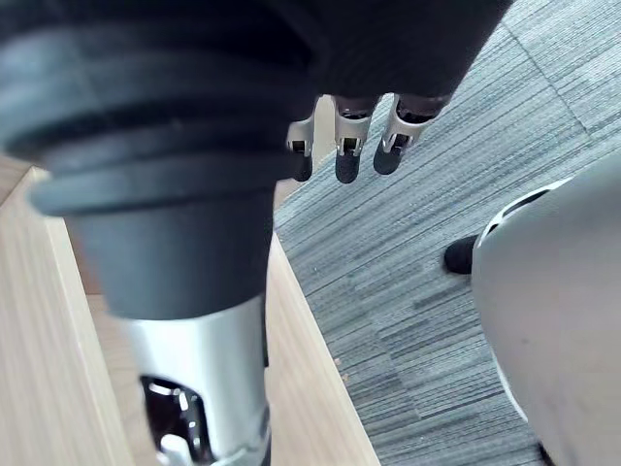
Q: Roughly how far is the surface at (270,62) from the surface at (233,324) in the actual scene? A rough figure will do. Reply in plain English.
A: The actual distance between the surface at (270,62) and the surface at (233,324) is close to 44 millimeters.
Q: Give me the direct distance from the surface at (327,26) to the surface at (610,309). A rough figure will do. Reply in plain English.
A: The straight-line distance between the surface at (327,26) and the surface at (610,309) is 162 millimeters.
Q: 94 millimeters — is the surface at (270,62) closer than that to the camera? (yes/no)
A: Yes.
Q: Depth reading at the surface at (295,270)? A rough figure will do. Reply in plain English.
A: The surface at (295,270) sits 679 millimeters from the camera.
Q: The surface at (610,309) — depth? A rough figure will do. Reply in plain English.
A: The distance from the camera to the surface at (610,309) is 123 millimeters.
